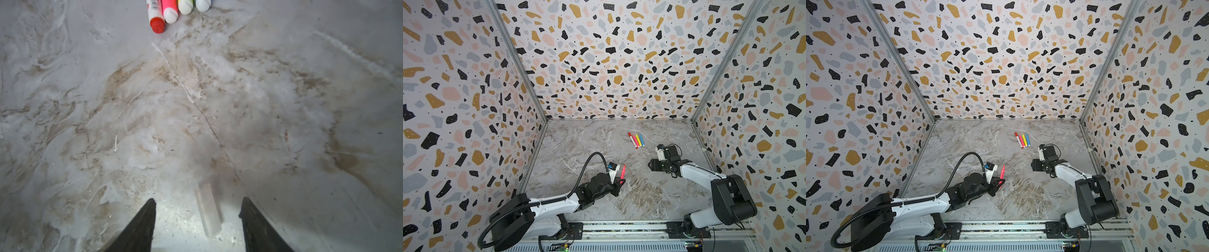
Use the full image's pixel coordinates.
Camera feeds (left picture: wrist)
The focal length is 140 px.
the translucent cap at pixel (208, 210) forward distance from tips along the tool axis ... 21 mm.
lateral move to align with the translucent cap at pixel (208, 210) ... Right 10 mm.
